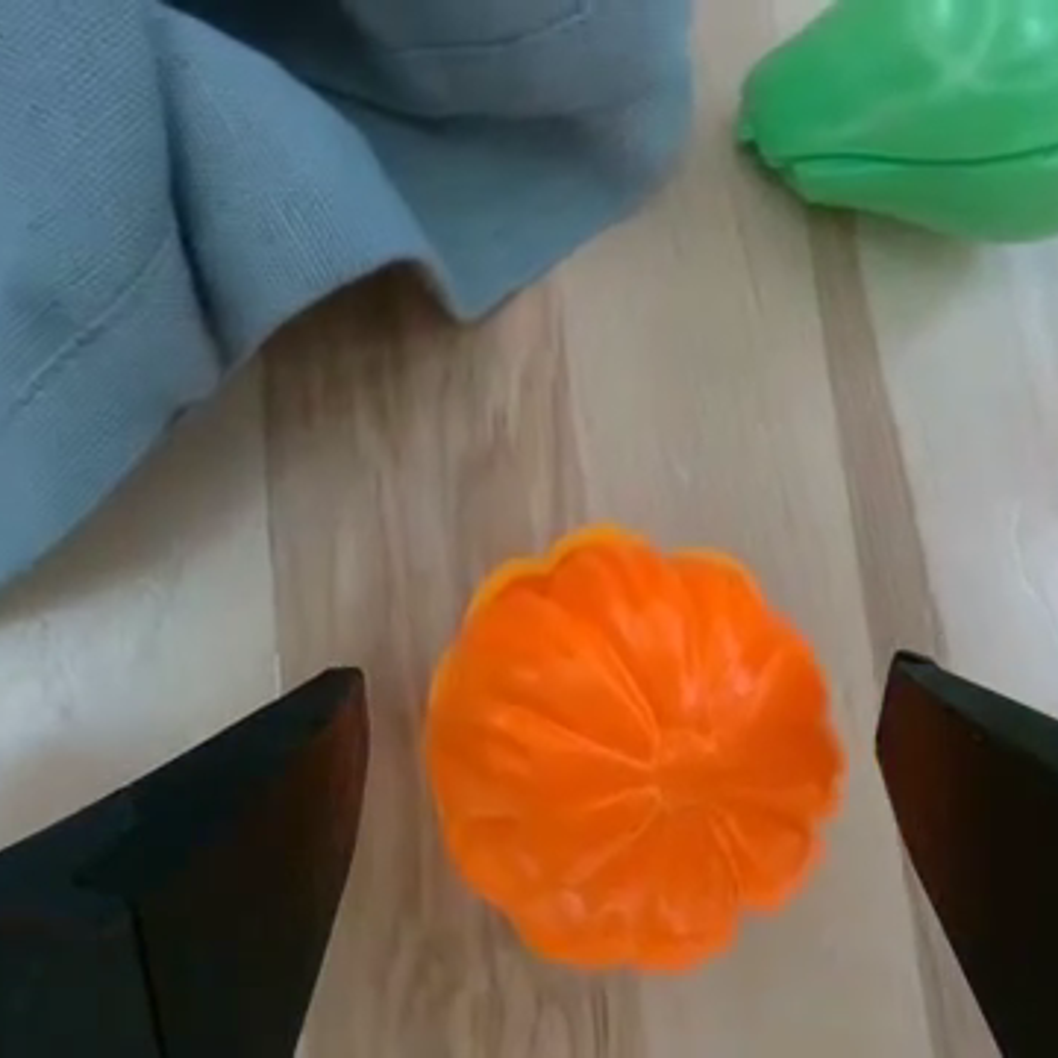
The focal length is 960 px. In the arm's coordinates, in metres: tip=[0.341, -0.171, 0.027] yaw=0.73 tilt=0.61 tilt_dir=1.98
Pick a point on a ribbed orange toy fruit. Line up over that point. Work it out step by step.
Ribbed orange toy fruit: pixel (633, 753)
Spot straight below the gripper: (617, 704)
Offset right in the image ≈ 0.000 m
Offset up in the image ≈ -0.006 m
Image right, in the arm's axes = (cos(yaw), sin(yaw)) = (cos(0.73), sin(0.73)) = (0.745, 0.667)
Image up, in the arm's axes = (-sin(yaw), cos(yaw)) = (-0.667, 0.745)
Move = offset right × image right + offset up × image up = 0.000 × (0.745, 0.667) + (-0.006) × (-0.667, 0.745) = (0.004, -0.004) m
Target = tip + move = (0.341, -0.171) + (0.004, -0.004) = (0.345, -0.175) m
Distance to move = √(0.004² + (-0.004)²) = 0.006 m
Lined up before moving (within 0.02 m)? 0.006 < 0.02, so yes
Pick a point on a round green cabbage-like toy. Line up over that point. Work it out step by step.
Round green cabbage-like toy: pixel (980, 119)
Spot straight below the gripper: (617, 704)
Offset right in the image ≈ 0.051 m
Offset up in the image ≈ 0.078 m
Image right, in the arm's axes = (cos(yaw), sin(yaw)) = (cos(0.73), sin(0.73)) = (0.745, 0.667)
Image up, in the arm's axes = (-sin(yaw), cos(yaw)) = (-0.667, 0.745)
Move = offset right × image right + offset up × image up = 0.051 × (0.745, 0.667) + 0.078 × (-0.667, 0.745) = (-0.014, 0.092) m
Target = tip + move = (0.341, -0.171) + (-0.014, 0.092) = (0.327, -0.079) m
Distance to move = √((-0.014)² + 0.092²) = 0.093 m
Lined up before moving (within 0.02 m)? 0.093 ≥ 0.02, so no
